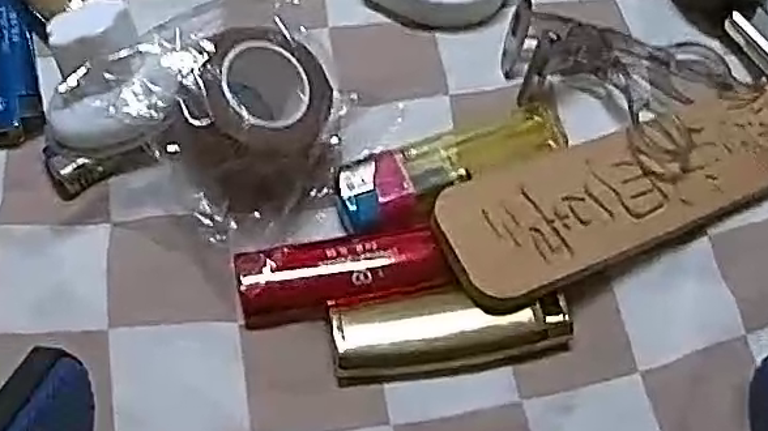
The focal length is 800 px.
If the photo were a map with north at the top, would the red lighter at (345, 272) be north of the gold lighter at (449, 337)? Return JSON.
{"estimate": "yes"}
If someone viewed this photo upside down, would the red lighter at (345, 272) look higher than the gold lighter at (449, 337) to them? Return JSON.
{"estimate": "no"}
